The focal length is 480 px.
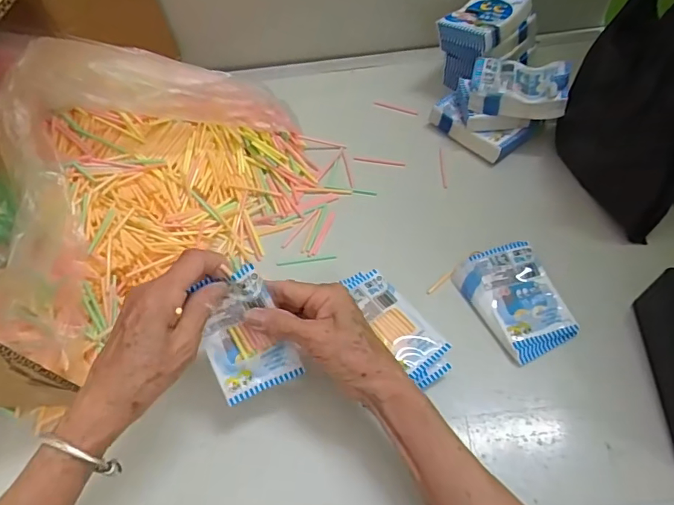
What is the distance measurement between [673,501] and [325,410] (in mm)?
287

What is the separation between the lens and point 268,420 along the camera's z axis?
1.413ft

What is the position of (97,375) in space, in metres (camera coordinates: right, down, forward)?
(-0.152, 0.078, 0.304)

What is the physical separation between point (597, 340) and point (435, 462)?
218 mm

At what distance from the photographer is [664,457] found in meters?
0.391

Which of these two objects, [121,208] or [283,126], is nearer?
[121,208]

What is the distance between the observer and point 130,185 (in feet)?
1.778

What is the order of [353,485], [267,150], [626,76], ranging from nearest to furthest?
[353,485] < [626,76] < [267,150]

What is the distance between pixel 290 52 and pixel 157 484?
2.164 ft

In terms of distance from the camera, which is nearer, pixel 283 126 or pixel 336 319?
pixel 336 319

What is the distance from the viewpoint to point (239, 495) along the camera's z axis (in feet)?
1.309

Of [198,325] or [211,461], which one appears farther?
[211,461]

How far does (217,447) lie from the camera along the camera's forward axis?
42.1 cm

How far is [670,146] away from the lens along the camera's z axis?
16.81 inches

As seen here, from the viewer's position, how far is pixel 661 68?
0.395 meters

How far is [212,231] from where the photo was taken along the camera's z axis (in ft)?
1.758

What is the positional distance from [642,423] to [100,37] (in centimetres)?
70.6

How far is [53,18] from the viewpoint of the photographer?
0.534 meters

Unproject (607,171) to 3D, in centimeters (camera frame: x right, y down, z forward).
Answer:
(27.5, -8.2, 48.7)

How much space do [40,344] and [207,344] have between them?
171 millimetres

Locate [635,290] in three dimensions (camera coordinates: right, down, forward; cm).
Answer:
(29.2, 3.7, 47.0)

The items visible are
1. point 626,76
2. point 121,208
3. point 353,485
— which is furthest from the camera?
point 121,208

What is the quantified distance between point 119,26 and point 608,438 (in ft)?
2.262
